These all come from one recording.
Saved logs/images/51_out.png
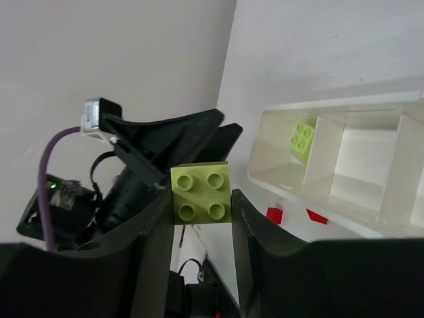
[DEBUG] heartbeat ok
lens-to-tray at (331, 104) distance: 22 centimeters.
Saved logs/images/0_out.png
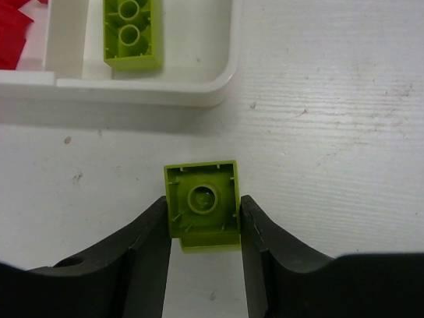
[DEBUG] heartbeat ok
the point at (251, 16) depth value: 20 centimeters.
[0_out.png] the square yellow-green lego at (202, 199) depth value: 14 centimeters.
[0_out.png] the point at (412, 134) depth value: 18 centimeters.
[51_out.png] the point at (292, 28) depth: 41 centimeters.
